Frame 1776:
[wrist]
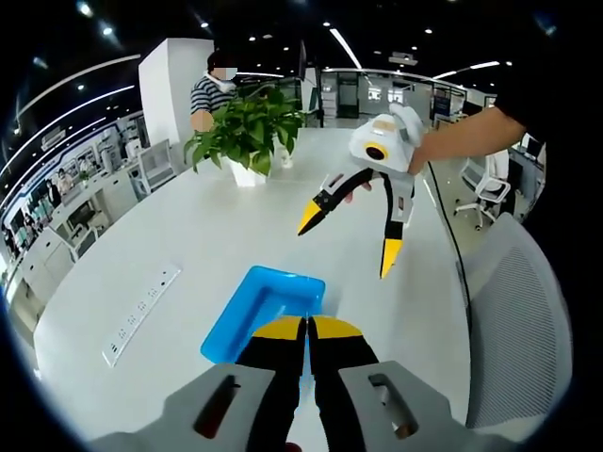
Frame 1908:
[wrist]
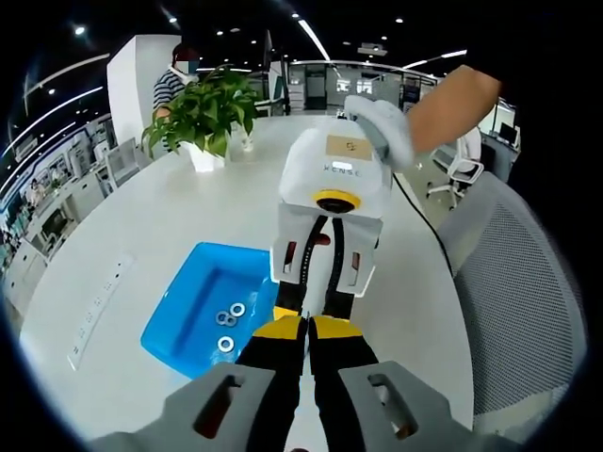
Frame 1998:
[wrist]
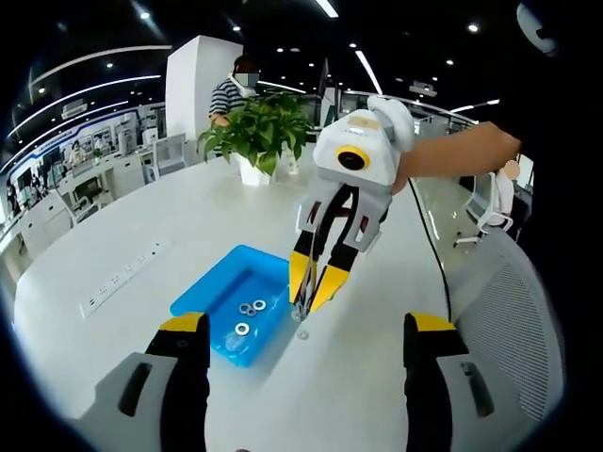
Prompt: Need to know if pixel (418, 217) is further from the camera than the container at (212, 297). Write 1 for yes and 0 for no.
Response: 1

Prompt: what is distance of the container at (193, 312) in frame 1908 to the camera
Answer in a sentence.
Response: The picture puts the container at (193, 312) in frame 1908 at a depth of 215 millimeters.

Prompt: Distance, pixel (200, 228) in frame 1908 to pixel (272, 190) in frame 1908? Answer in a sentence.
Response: Pixel (200, 228) in frame 1908 and pixel (272, 190) in frame 1908 sit about 188 millimeters from each other.

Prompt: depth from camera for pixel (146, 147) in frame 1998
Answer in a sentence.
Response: As far as I can tell, pixel (146, 147) in frame 1998 is 2037 millimeters from the camera.

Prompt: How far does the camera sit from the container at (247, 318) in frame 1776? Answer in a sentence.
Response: The container at (247, 318) in frame 1776 is at a depth of 280 millimeters.

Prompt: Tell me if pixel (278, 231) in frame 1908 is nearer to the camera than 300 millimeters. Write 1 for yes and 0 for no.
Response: 1

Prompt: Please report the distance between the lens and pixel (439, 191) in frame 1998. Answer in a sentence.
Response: The estimated depth of pixel (439, 191) in frame 1998 from the camera is 3193 millimeters.

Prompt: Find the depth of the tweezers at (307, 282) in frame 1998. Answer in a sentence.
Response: Looking through the camera, the tweezers at (307, 282) in frame 1998 is about 175 millimeters away.

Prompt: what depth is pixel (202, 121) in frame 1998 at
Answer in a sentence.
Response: Pixel (202, 121) in frame 1998 appears at a camera distance of 2419 millimeters.

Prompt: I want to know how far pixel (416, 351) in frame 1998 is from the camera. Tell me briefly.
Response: The camera depth at pixel (416, 351) in frame 1998 is 65 millimeters.

